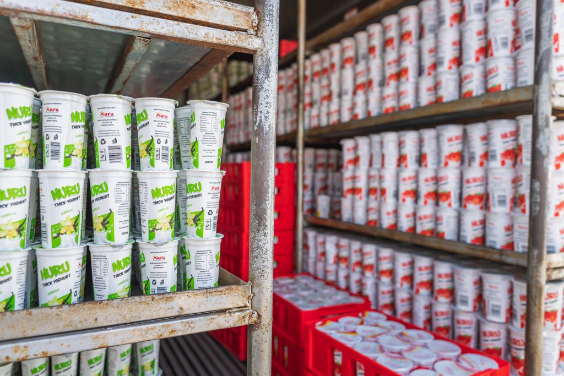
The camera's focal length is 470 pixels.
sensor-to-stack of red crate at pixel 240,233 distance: 147 centimetres.
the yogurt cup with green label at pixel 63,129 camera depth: 71 centimetres.
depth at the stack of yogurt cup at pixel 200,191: 78 centimetres.
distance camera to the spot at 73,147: 72 centimetres.
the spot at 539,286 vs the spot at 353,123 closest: The spot at 539,286.
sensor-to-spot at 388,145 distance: 130 centimetres.
